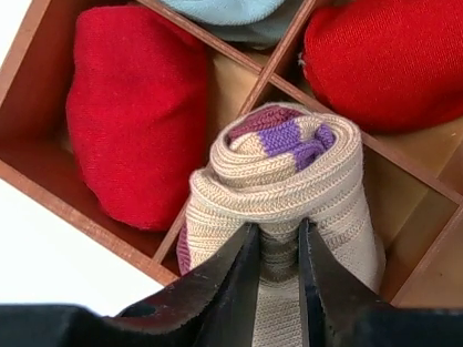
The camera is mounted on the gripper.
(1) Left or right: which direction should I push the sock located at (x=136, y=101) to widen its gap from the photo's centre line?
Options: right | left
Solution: left
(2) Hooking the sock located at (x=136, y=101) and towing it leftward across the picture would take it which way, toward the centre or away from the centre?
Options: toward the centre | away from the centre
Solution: away from the centre
